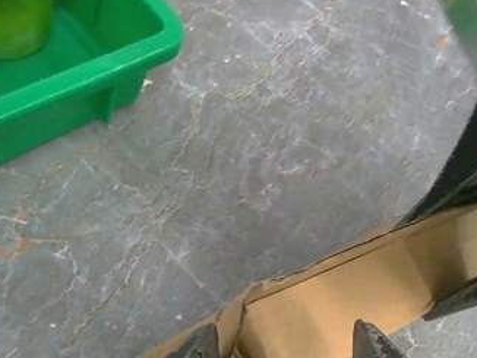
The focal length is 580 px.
Query: Are the gripper's fingertips right or left of the green crate at 116,29 from this viewpoint? Return JSON.
Result: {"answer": "right"}
Query: Does a forward translation of 10cm carry the gripper's fingertips past the point level with the green crate at 116,29? Return JSON.
Result: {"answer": false}
